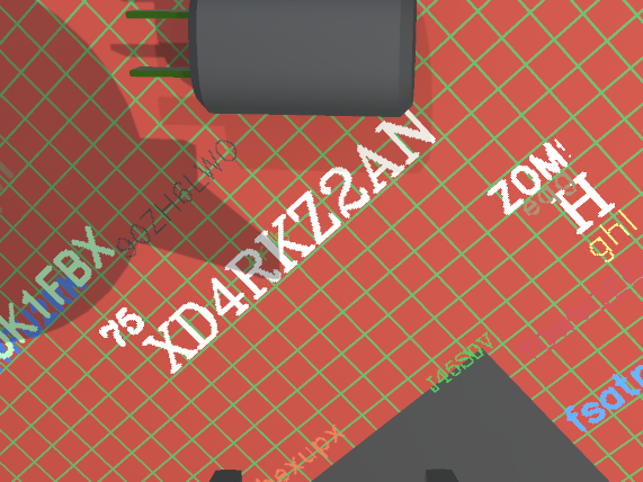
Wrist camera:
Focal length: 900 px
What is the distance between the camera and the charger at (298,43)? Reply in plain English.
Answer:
The depth of the charger at (298,43) is 183 mm.
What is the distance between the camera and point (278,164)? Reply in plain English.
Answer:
The depth of point (278,164) is 219 mm.
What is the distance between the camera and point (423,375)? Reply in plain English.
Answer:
The depth of point (423,375) is 231 mm.
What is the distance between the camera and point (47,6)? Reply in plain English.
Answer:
The depth of point (47,6) is 215 mm.
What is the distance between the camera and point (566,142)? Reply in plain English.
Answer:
The depth of point (566,142) is 208 mm.
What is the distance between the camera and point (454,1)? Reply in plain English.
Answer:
The depth of point (454,1) is 202 mm.
